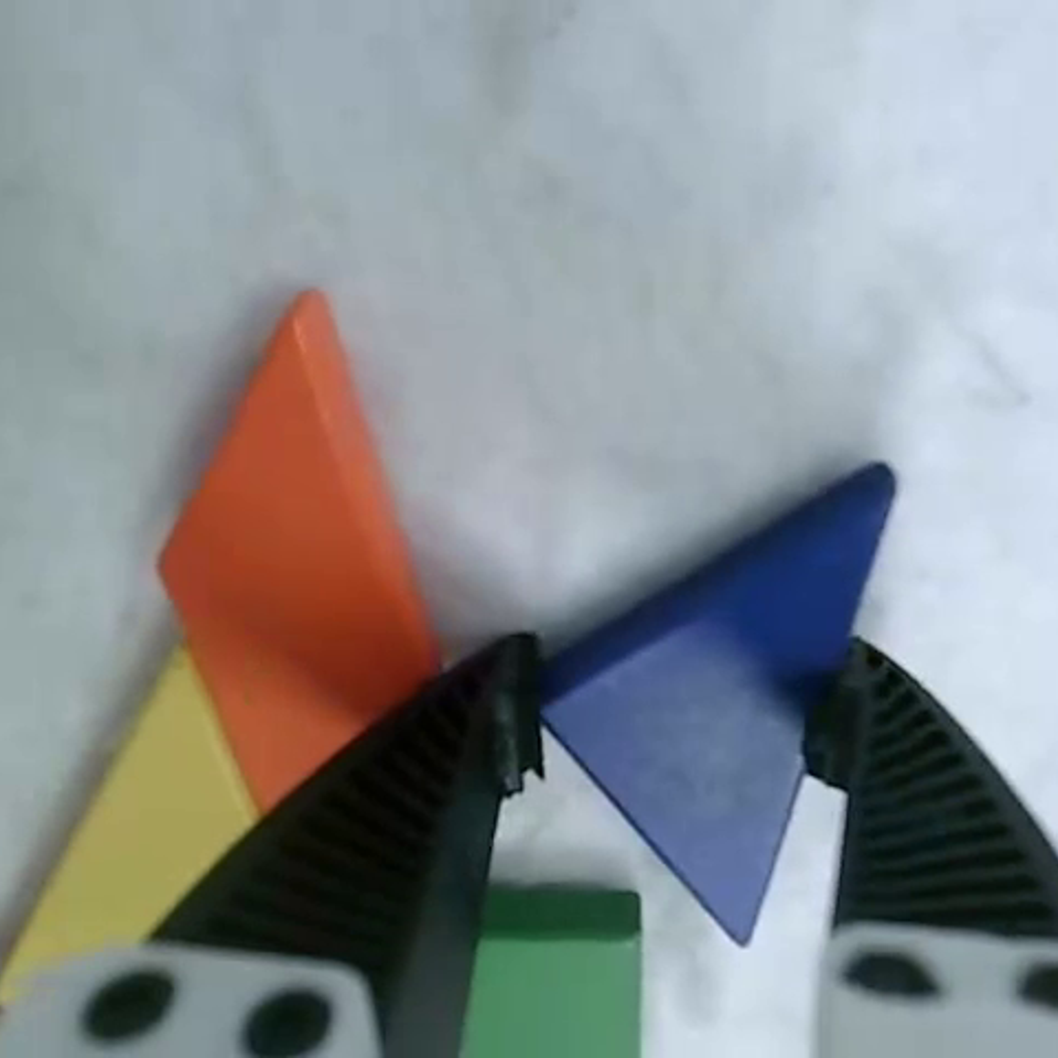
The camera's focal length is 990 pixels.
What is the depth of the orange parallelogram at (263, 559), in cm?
10.4
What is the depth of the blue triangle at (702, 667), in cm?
11.4
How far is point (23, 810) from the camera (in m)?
0.13
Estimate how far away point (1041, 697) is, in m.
0.12
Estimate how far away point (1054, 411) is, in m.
0.10
